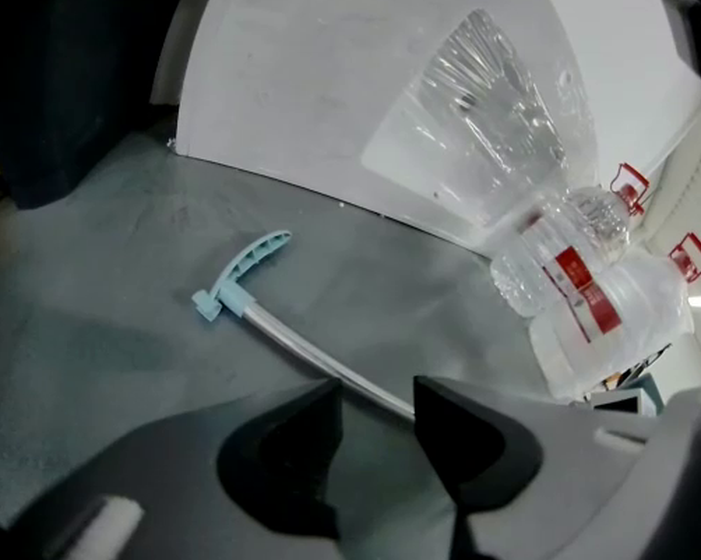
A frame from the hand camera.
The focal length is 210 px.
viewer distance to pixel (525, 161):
0.348 metres
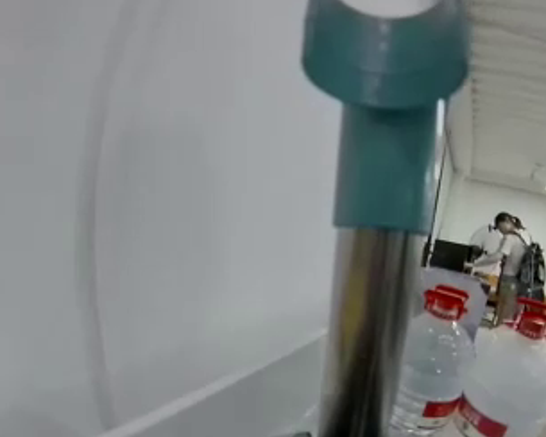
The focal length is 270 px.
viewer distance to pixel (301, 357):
0.323 metres
